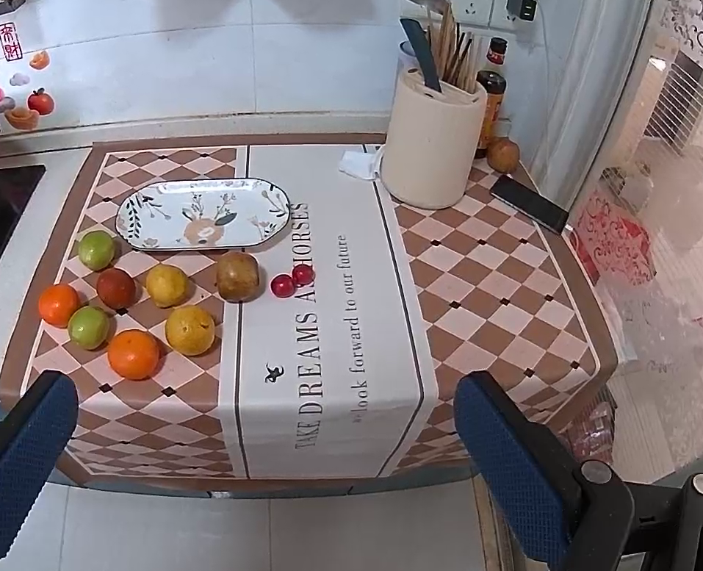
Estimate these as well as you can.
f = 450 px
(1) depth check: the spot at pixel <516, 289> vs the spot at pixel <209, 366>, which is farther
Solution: The spot at pixel <516, 289>.
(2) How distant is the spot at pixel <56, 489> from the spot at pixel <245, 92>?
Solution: 47.1 inches.
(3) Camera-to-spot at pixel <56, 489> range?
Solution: 40.3 inches.
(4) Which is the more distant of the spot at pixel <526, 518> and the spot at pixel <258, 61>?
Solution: The spot at pixel <258, 61>.
